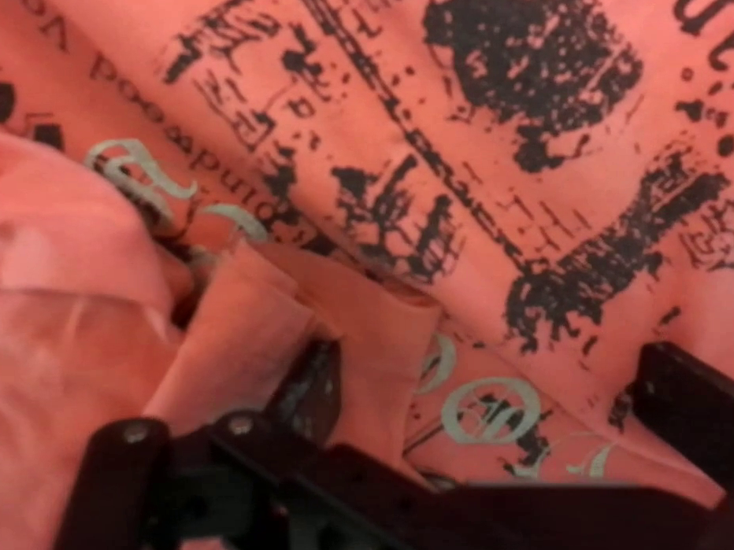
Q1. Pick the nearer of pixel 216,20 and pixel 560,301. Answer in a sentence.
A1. Pixel 216,20 is the nearer one.

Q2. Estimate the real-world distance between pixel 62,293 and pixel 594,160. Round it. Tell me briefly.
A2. Estimated: 12 centimeters.

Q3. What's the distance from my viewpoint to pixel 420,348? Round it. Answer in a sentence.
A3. That's 15 centimeters.

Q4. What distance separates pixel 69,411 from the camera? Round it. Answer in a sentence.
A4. It's about 13 centimeters away.

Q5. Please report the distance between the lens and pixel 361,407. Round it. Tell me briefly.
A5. Around 15 centimeters.

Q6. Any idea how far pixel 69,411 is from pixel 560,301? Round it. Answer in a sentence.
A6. That's roughly 12 centimeters.

